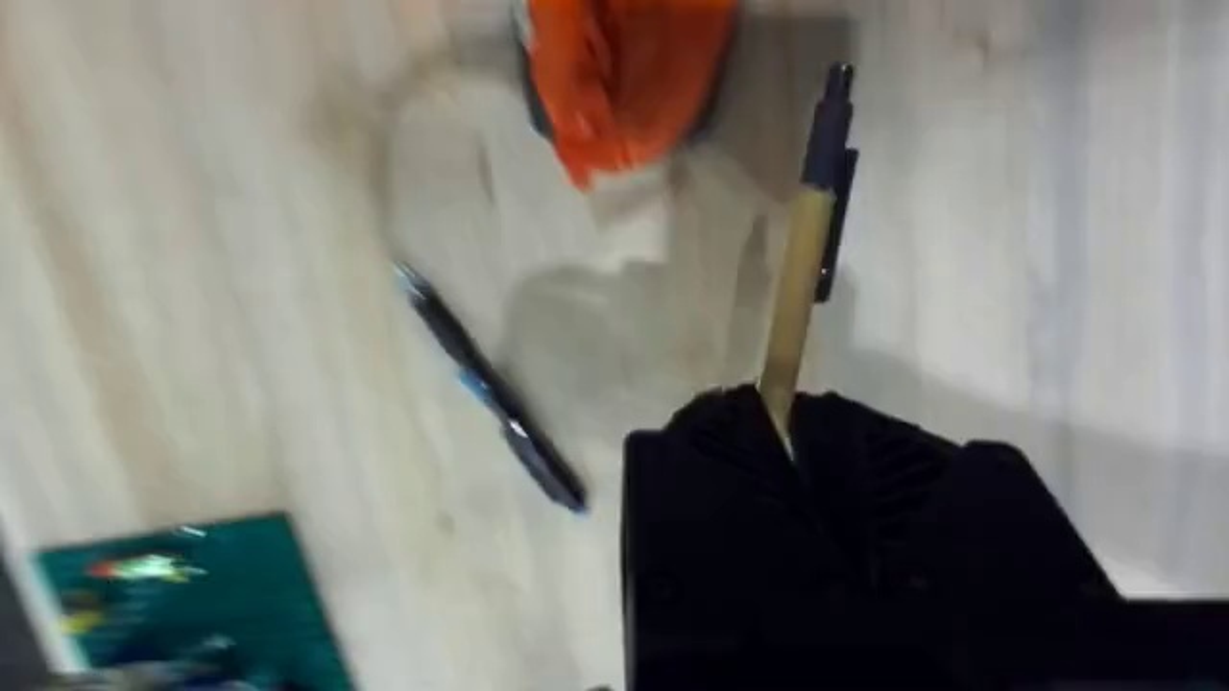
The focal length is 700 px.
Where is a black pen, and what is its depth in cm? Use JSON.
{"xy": [488, 390], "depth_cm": 33.2}
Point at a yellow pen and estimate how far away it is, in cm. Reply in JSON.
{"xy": [795, 306], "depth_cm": 18.8}
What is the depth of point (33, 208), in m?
0.335
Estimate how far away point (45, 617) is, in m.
0.401
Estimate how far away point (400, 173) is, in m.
0.314
